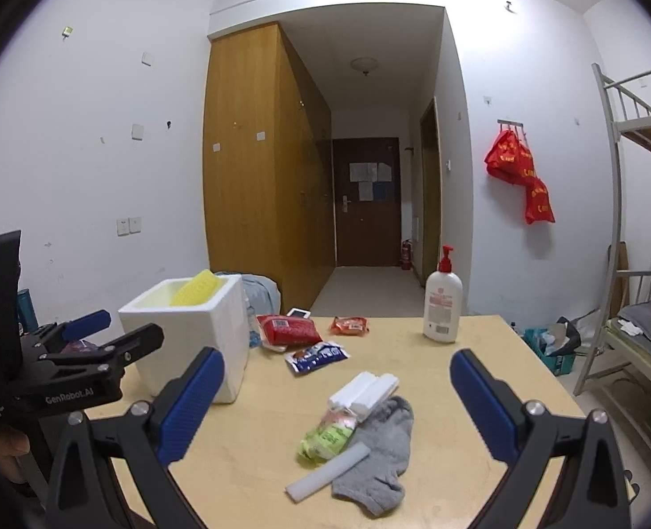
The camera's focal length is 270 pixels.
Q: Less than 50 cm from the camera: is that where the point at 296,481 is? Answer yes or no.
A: Yes.
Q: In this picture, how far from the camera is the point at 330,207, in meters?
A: 3.894 m.
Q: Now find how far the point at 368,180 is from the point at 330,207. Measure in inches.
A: 30.1 in.
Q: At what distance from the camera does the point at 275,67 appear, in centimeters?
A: 155.1 cm.
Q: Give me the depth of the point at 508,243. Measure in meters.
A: 1.442 m.
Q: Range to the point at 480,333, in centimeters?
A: 52.4 cm.
